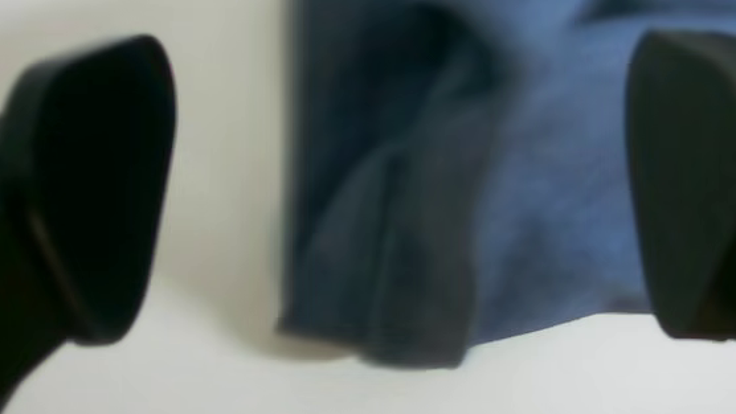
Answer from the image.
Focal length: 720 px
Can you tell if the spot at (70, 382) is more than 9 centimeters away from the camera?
Yep
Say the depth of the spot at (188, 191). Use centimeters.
18.3 centimeters
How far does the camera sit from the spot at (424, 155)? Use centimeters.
18.6 centimeters
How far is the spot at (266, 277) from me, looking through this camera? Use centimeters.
19.5 centimeters
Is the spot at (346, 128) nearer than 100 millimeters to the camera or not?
Nope
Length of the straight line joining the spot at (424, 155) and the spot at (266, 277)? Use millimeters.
53 millimeters
